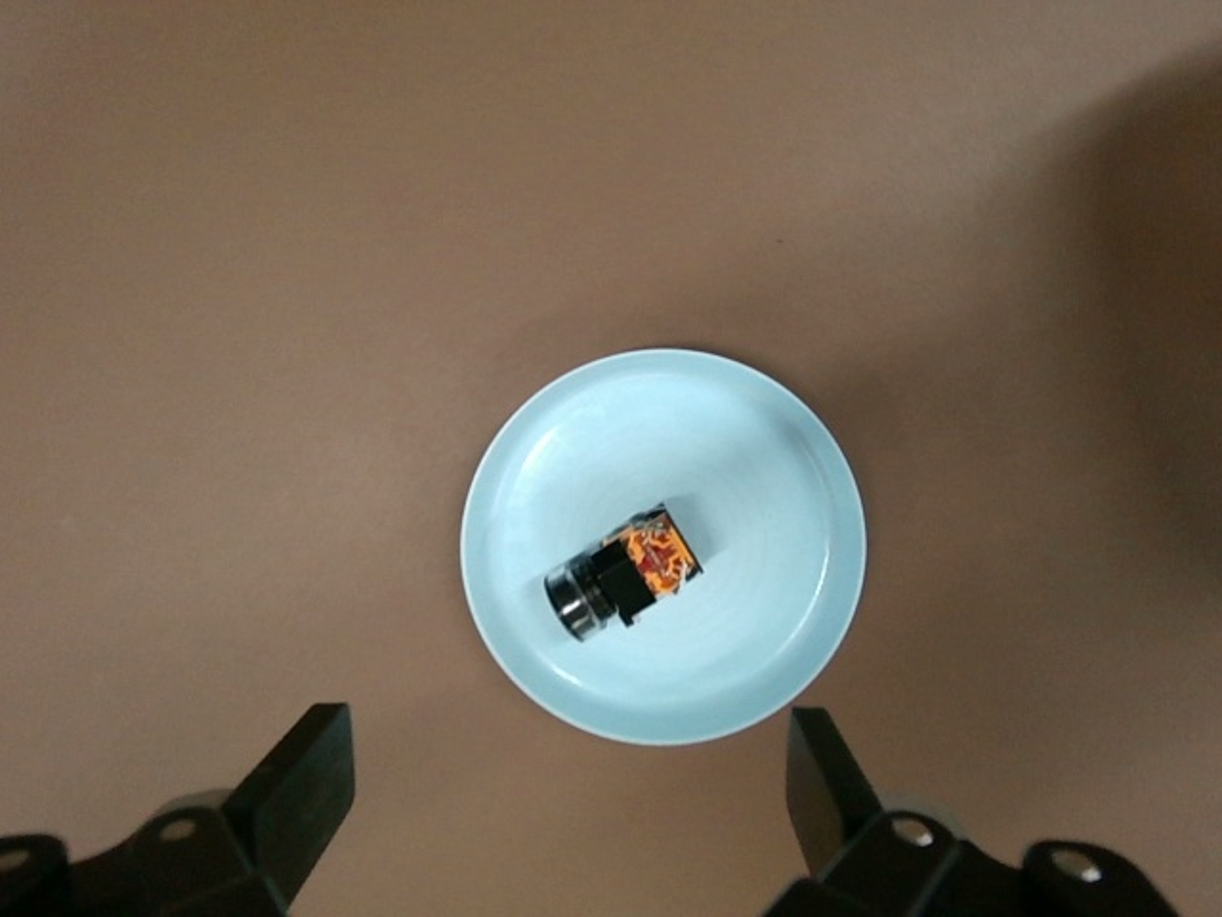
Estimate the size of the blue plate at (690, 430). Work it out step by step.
Real size ≈ 18.6 cm
Edges: (463, 547), (863, 547)
Size in pixels = 863 − 463 = 400 px
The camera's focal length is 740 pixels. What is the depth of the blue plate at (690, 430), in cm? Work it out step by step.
Distance from the camera = focal length × real size / size in pixels = 740 × 18.6 / 400 = 34.4 cm
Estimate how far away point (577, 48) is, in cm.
32.9
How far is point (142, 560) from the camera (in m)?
0.362
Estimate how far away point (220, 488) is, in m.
0.357
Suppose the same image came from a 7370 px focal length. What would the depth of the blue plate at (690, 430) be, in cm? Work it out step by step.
Distance from the camera = focal length × real size / size in pixels = 7370 × 18.6 / 400 = 342.7 cm
